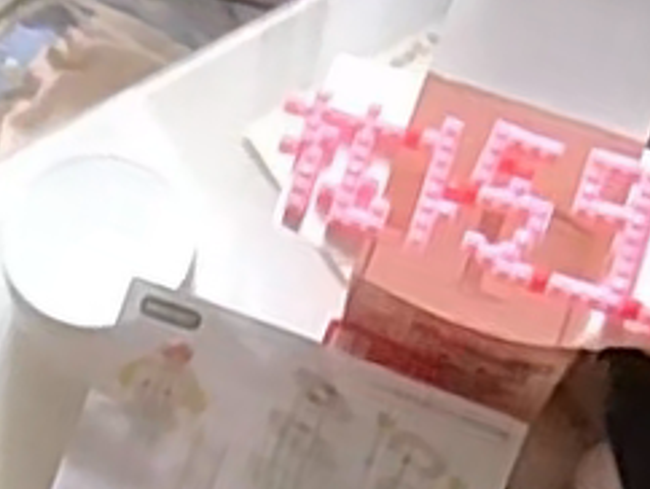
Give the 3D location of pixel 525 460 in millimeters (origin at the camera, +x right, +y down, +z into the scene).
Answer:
(81, 88, 612)

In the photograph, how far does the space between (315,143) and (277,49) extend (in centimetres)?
14.5

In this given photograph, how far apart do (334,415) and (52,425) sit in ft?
0.364

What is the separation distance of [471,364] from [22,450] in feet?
0.604

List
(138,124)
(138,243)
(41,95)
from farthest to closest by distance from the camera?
(41,95), (138,124), (138,243)

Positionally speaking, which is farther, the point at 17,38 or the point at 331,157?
the point at 17,38

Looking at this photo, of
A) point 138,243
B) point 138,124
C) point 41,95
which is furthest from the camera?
point 41,95

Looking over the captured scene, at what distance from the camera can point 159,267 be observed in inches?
22.82

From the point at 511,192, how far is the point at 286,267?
0.462 ft

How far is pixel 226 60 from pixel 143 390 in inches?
7.69

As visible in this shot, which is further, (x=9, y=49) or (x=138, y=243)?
(x=9, y=49)

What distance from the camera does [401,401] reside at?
1.933 ft

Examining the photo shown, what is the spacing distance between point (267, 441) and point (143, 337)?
0.066 meters

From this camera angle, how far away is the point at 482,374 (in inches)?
24.13

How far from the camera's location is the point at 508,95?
1.986 ft

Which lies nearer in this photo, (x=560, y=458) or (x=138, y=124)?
(x=560, y=458)

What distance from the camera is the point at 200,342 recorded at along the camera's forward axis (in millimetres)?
580

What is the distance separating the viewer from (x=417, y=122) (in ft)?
1.954

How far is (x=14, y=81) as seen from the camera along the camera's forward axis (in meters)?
0.848

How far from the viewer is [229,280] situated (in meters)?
0.675

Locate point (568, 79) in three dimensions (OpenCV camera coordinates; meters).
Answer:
(0.095, -0.064, 0.607)

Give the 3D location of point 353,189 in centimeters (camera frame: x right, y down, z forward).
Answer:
(1.1, -2.1, 57.8)

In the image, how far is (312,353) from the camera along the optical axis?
0.586 m
